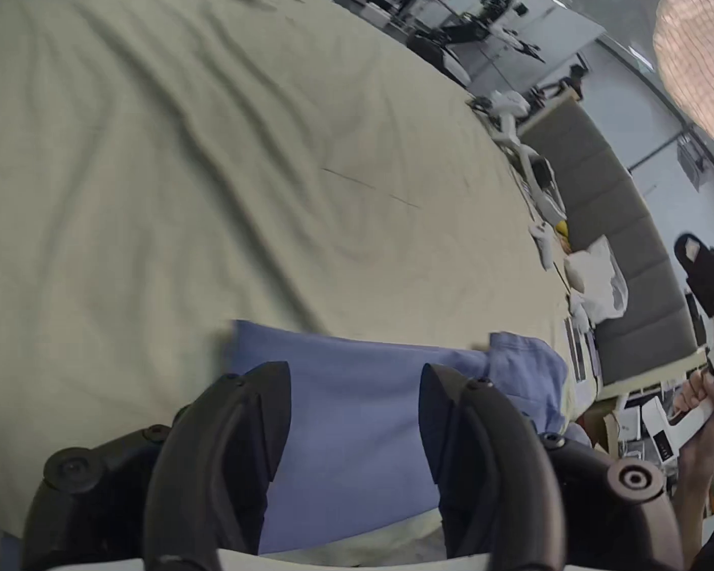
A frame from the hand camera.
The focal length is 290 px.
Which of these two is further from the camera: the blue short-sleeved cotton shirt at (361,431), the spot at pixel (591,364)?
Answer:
spot at pixel (591,364)
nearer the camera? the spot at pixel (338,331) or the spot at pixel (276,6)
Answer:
spot at pixel (338,331)
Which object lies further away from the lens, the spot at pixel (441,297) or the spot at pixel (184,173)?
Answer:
spot at pixel (441,297)
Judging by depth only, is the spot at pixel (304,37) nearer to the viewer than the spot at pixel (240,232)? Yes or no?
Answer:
no
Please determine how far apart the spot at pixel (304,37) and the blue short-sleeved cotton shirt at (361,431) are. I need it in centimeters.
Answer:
58.8
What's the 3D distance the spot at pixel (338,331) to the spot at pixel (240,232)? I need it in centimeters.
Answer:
10.9
